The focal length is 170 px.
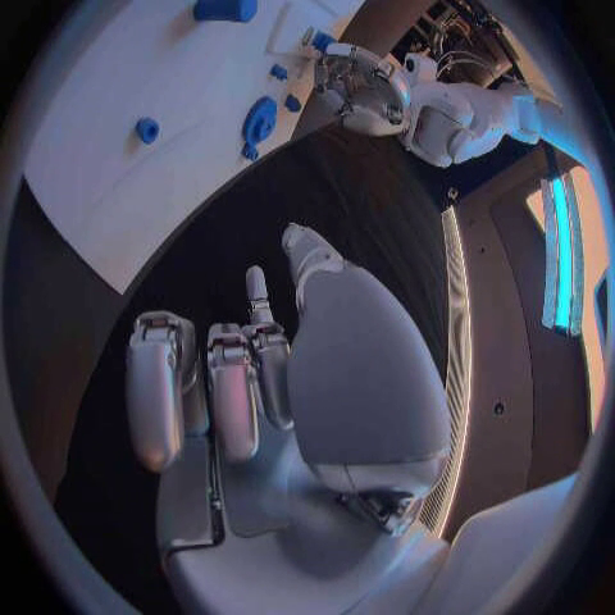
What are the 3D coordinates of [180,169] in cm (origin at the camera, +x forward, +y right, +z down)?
(13.6, -13.1, -11.8)

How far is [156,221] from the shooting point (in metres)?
0.150

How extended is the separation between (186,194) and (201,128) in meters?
0.073

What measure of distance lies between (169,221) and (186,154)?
0.247 feet

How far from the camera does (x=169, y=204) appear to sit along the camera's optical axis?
0.155 m

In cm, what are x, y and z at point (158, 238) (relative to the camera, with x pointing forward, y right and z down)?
(17.0, -18.3, -7.0)

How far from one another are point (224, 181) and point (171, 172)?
0.116 metres

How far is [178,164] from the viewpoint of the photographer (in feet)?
0.426

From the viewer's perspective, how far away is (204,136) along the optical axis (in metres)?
0.134

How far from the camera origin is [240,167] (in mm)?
242

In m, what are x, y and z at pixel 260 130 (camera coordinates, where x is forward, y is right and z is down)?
(0.186, -0.057, -0.194)

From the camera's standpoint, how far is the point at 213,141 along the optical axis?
151 millimetres

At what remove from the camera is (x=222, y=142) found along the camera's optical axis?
0.166m

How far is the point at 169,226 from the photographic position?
178mm

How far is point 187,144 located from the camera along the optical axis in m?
0.122
